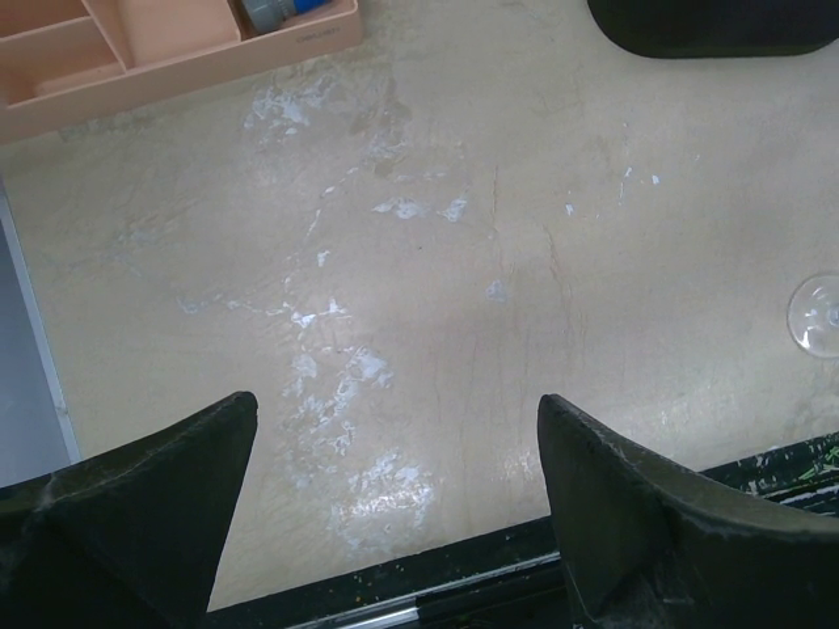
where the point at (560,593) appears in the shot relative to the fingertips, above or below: Below.
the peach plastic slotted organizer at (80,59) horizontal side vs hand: Left.
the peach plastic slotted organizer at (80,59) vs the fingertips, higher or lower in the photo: Higher.
